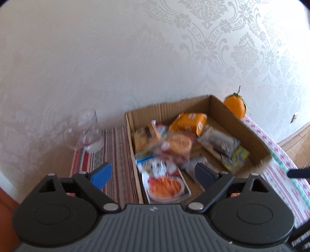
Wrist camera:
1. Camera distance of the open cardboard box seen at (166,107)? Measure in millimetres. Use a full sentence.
The open cardboard box seen at (166,107) lies at roughly 373 mm from the camera.
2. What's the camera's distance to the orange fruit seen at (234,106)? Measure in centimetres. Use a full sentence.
The orange fruit seen at (234,106) is at a depth of 37.6 cm.
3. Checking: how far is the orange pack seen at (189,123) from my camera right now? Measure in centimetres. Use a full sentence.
The camera sees the orange pack seen at (189,123) at a depth of 33.7 cm.
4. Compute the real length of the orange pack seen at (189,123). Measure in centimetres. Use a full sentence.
The longest visible dimension of the orange pack seen at (189,123) is 8.2 cm.
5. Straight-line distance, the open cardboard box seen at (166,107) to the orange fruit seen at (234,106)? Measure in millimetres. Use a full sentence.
The segment joining the open cardboard box seen at (166,107) and the orange fruit seen at (234,106) has a length of 207 mm.
